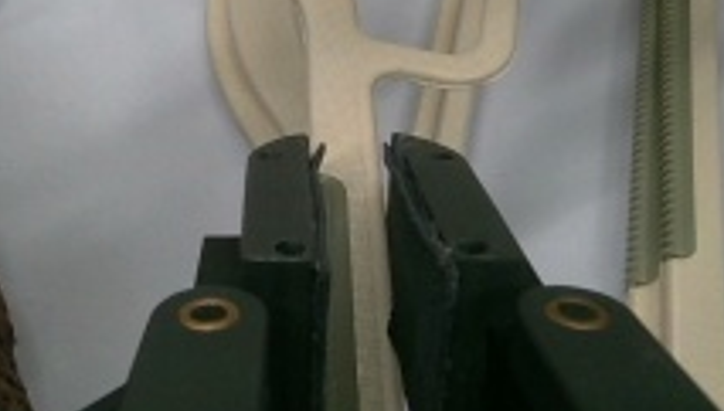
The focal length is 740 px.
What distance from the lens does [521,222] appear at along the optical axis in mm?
175

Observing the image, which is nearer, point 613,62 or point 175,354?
point 175,354

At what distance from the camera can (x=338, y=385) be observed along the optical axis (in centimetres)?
8.7

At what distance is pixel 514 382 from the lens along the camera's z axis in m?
0.073

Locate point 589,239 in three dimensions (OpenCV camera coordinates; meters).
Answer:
(0.050, 0.007, 0.173)

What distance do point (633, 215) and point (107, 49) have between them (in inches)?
5.50

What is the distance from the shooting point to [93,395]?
0.511 ft

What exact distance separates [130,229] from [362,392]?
0.103 metres

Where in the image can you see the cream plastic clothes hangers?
(328, 5)

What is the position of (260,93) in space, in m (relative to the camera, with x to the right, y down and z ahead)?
(-0.026, -0.029, 0.185)

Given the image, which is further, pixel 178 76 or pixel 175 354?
pixel 178 76

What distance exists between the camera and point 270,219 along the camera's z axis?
0.082m

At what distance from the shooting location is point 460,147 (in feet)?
0.590

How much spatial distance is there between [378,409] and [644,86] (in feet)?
0.434

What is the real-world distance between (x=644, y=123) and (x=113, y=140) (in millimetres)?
130

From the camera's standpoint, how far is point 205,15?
0.200m

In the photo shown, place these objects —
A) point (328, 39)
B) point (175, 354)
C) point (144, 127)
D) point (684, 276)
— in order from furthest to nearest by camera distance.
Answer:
1. point (144, 127)
2. point (684, 276)
3. point (328, 39)
4. point (175, 354)

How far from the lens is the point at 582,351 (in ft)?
0.220
